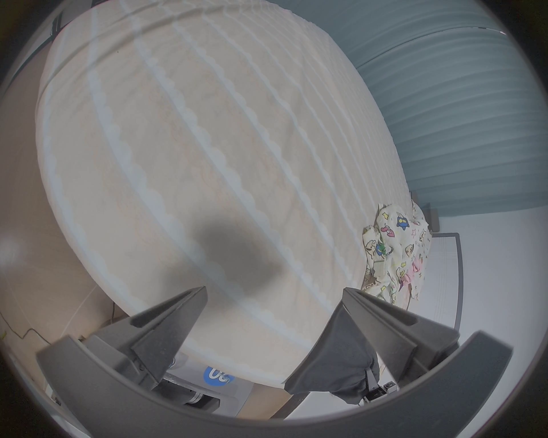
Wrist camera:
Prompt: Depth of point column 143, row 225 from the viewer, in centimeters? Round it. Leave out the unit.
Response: 10

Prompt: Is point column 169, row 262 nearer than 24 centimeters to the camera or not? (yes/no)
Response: yes

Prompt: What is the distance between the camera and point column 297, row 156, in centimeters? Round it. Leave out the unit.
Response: 21

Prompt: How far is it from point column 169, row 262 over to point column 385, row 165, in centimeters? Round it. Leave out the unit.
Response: 76

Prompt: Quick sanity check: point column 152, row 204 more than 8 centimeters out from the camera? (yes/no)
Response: yes

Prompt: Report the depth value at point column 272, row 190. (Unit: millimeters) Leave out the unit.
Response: 180

